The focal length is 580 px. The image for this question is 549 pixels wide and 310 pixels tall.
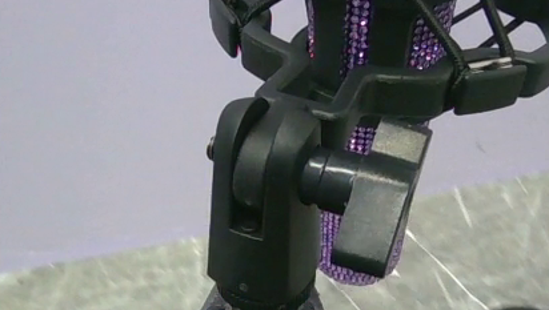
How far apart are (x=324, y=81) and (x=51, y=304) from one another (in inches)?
15.35

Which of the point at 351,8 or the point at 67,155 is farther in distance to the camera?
the point at 67,155

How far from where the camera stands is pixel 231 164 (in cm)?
9.7

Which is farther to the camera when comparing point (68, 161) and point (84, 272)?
point (84, 272)

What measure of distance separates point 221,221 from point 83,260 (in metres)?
0.436

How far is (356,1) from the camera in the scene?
0.445ft

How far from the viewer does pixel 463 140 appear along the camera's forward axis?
58.9cm

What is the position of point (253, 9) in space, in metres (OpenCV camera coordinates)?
(-0.005, -0.035, 0.145)

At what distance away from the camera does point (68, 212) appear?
1.569 feet

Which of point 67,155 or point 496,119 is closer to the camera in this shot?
point 67,155

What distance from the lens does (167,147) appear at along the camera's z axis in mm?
481

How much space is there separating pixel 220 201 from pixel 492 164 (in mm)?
577

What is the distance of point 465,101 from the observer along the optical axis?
12.8cm

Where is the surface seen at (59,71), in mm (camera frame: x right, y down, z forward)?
(-152, -58, 422)

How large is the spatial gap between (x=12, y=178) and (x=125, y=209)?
92 mm

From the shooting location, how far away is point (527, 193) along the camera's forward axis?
2.007 feet

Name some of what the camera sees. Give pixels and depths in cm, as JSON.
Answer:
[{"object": "black shock-mount stand", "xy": [268, 202], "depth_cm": 9.5}]

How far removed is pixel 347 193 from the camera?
93mm
